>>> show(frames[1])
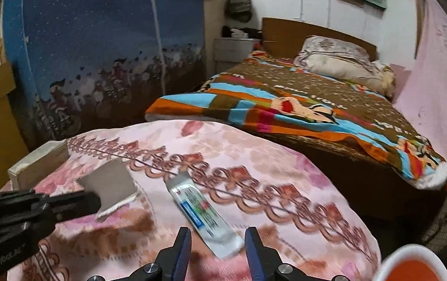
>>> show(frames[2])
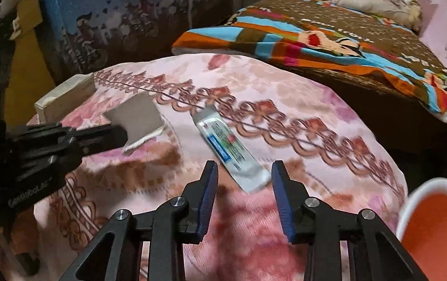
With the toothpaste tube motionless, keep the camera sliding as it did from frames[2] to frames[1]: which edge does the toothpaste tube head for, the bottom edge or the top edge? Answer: the bottom edge
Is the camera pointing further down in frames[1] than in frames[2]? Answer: no
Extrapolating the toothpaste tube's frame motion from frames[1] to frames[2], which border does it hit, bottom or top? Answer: top
